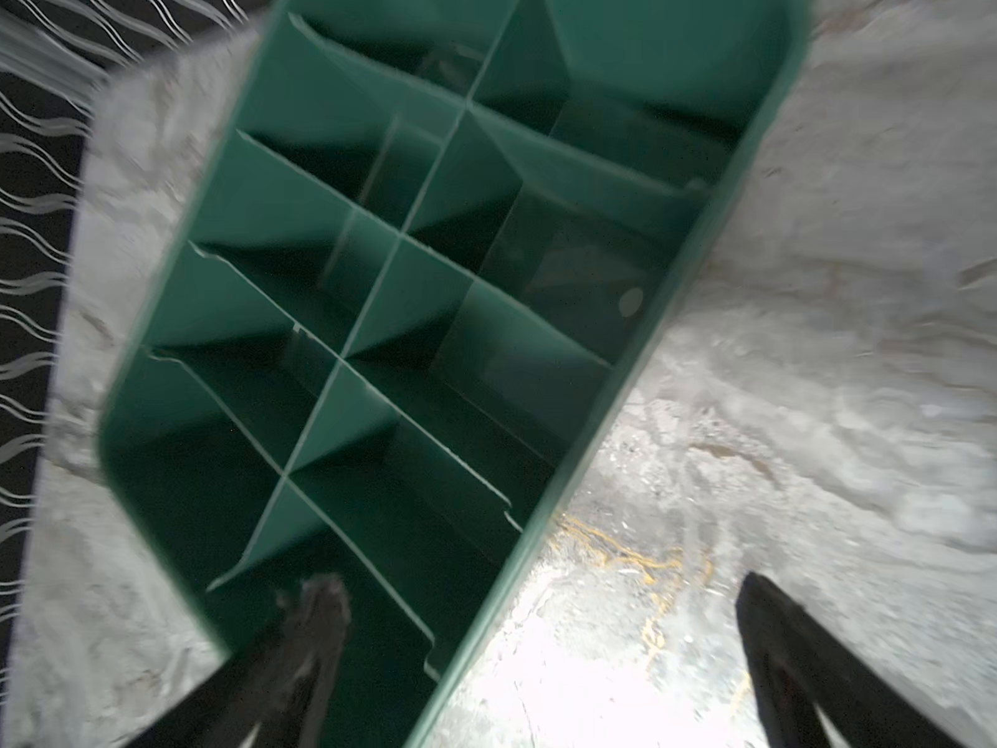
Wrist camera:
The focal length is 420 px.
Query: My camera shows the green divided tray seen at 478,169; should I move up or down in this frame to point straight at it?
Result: up
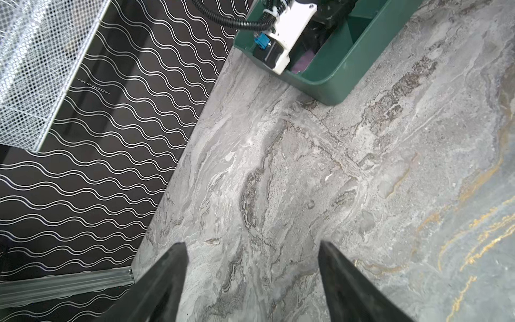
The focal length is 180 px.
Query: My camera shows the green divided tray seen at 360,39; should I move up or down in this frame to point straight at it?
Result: up
